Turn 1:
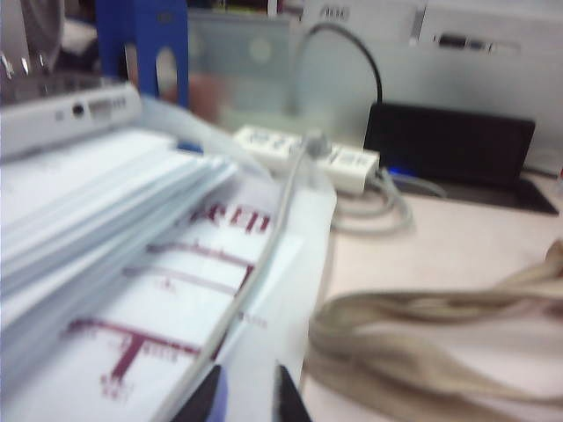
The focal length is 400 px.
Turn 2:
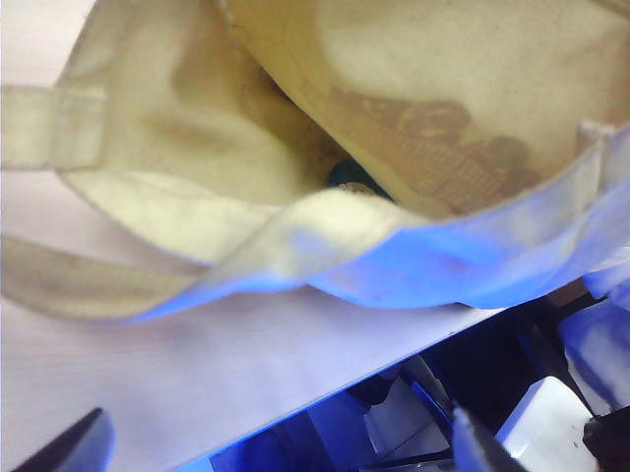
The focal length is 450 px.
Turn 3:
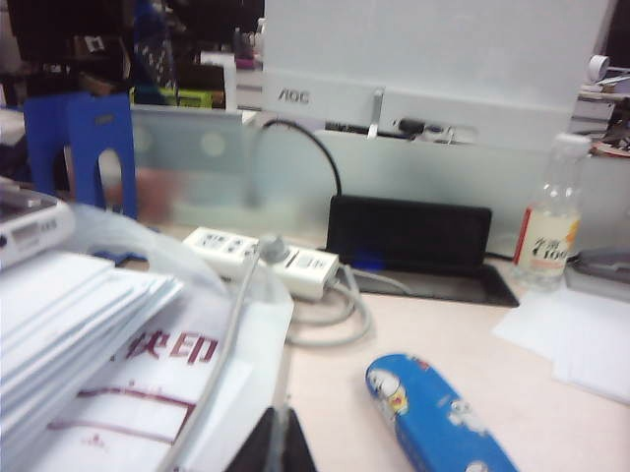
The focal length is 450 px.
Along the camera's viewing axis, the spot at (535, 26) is 689 mm out.
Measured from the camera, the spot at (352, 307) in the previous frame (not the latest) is 350 mm away.
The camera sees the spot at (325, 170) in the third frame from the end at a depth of 477 mm.
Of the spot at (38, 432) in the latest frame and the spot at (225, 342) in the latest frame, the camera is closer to the spot at (38, 432) in the latest frame.
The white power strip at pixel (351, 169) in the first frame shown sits 470 mm from the camera.
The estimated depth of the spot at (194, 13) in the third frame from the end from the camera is 594 mm.
